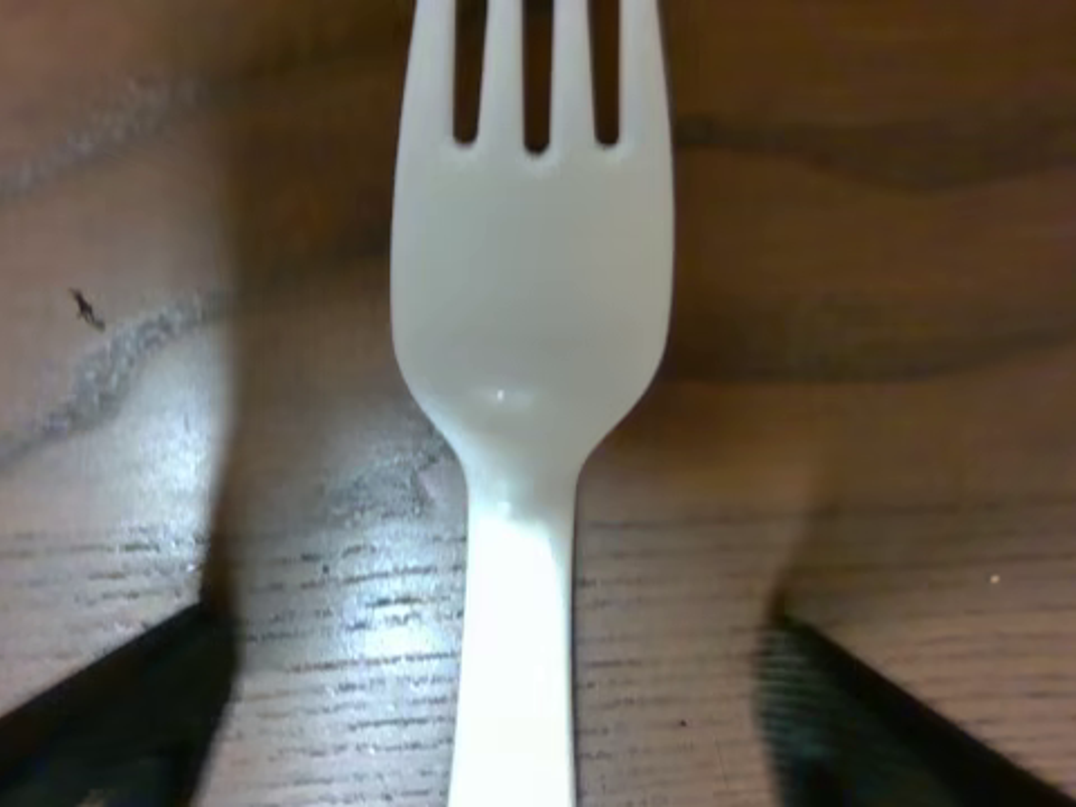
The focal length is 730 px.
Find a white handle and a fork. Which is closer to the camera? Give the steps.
White handle: at (514, 682), depth: about 9.7 cm
Fork: at (530, 232), depth: about 7.0 cm
Comparison: 7.0 < 9.7
Answer: fork
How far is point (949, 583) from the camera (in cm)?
9.3
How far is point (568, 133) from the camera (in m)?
0.067
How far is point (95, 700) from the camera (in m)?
0.072
